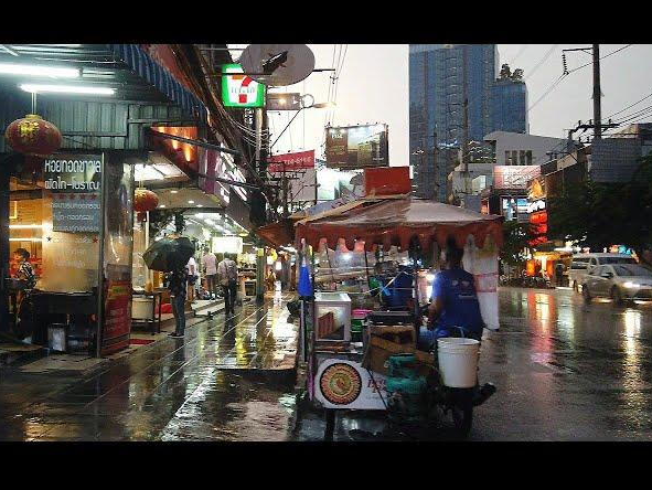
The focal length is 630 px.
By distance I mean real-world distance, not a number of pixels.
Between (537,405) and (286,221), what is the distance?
4.23 m

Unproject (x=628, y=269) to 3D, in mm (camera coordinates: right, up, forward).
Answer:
(12647, -1039, 26217)

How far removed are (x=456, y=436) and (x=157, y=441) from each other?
3111mm

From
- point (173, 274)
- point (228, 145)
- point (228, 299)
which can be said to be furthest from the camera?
point (228, 145)

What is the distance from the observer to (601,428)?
6.95 metres

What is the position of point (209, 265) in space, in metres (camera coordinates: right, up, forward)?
(-4.13, -0.72, 22.25)

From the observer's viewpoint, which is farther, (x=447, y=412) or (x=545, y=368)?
(x=545, y=368)

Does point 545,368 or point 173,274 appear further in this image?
point 173,274

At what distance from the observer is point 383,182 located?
8.23m

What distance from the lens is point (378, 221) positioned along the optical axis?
22.9 feet

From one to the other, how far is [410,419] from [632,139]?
27128mm

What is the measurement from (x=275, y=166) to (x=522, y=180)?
41.1 m

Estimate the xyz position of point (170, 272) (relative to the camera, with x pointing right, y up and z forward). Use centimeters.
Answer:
(-340, -59, 1378)

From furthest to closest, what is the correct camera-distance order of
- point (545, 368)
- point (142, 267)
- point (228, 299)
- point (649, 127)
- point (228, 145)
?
point (649, 127) > point (228, 145) > point (228, 299) > point (142, 267) > point (545, 368)

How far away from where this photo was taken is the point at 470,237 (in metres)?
7.76

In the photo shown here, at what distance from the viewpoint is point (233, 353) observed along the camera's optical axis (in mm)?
12069

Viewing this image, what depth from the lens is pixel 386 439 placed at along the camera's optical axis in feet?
21.8

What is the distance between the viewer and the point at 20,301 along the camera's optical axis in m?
12.0

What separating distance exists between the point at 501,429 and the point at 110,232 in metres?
7.78

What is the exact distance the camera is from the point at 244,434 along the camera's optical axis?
6674 mm

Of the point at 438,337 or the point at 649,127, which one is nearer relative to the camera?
the point at 438,337

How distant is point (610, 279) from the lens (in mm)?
26022

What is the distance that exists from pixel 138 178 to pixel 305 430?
33.0 ft
